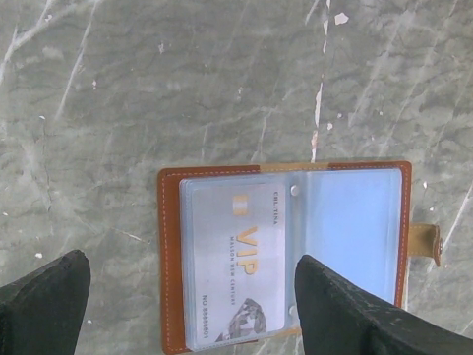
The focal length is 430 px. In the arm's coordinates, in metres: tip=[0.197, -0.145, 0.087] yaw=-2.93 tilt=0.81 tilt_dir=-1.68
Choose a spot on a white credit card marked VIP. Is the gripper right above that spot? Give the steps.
White credit card marked VIP: at (239, 221)
Spot straight below the gripper: (147, 223)
Error right in the image ~ 0.046 m
Error up in the image ~ 0.001 m
Image right, in the arm's axes = (cos(yaw), sin(yaw)) = (cos(-2.93), sin(-2.93)) = (-0.978, -0.210)
Image up, in the arm's axes = (-sin(yaw), cos(yaw)) = (0.210, -0.978)
Move = error right * image right + error up * image up = 0.046 * (-0.978, -0.210) + 0.001 * (0.210, -0.978) = (-0.045, -0.011) m
Target = tip + move = (0.197, -0.145) + (-0.045, -0.011) = (0.152, -0.156) m
Length of the move = sqrt((-0.045)**2 + (-0.011)**2) = 0.046 m
Lined up (within 0.02 m)? 0.046 >= 0.02, so no
